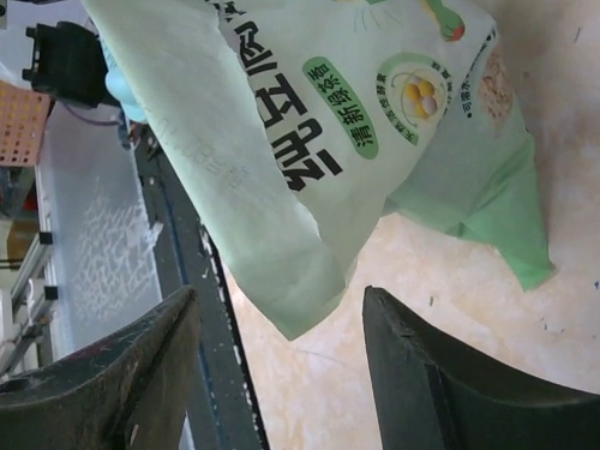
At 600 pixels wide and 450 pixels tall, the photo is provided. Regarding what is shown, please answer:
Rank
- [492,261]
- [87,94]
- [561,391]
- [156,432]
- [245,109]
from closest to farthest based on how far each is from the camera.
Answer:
[561,391], [156,432], [245,109], [492,261], [87,94]

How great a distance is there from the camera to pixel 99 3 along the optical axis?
0.193 metres

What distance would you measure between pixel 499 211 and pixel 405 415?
0.179 m

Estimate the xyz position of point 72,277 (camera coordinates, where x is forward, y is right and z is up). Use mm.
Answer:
(835, -409, -95)

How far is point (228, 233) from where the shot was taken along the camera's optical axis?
14.6 centimetres

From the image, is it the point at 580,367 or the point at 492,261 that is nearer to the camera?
the point at 580,367

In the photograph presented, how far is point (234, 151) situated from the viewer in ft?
0.523

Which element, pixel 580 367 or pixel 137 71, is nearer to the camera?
pixel 137 71

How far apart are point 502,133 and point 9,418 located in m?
0.238

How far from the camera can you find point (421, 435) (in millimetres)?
88

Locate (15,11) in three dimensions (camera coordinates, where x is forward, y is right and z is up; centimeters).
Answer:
(52.2, -31.9, 23.9)

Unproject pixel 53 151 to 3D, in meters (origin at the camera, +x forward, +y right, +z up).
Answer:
(0.974, -0.515, 0.153)

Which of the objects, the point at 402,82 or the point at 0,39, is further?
the point at 0,39

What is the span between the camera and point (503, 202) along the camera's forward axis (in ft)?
0.812

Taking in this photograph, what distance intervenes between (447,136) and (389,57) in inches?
1.95

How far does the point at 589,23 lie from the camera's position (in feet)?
0.812

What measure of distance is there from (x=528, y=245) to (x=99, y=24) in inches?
9.21

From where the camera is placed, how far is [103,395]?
0.238ft

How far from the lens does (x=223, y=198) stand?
151 mm

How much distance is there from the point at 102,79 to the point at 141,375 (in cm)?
56.9

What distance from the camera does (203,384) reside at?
1.619 ft

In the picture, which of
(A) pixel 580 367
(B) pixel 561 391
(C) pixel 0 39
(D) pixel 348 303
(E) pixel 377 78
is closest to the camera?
(B) pixel 561 391

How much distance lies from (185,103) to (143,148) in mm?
505
